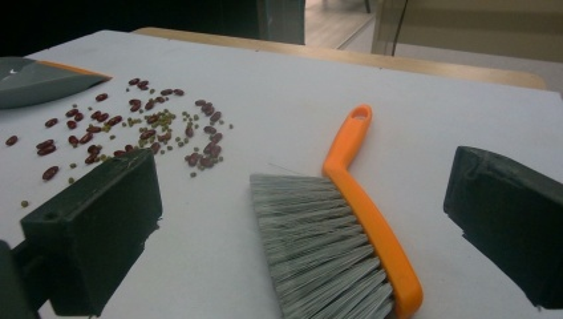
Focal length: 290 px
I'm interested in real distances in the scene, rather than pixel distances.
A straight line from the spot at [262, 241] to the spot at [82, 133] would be 256 mm long.
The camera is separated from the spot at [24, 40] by 1006 mm.
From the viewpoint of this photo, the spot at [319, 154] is 265 mm away.
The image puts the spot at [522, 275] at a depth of 61 mm.
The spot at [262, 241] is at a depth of 187 mm.
